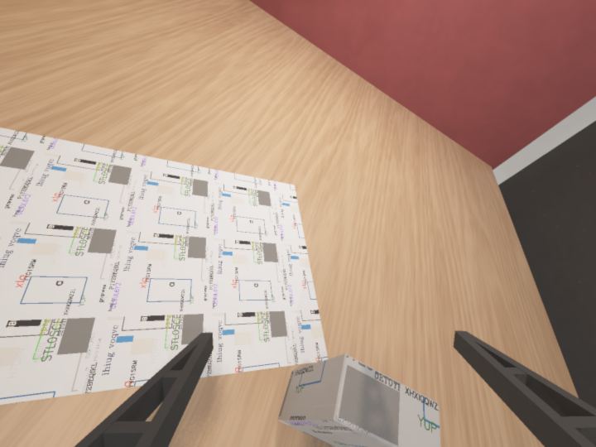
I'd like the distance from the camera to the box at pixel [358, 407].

roughly 14.8 cm

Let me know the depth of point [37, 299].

roughly 17.8 cm

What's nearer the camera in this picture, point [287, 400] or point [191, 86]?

point [287, 400]

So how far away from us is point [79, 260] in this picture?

roughly 20.0 cm

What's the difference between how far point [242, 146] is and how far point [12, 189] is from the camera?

roughly 14.3 cm

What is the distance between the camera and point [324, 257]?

roughly 30.7 cm

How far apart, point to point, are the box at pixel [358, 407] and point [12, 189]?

roughly 29.3 cm

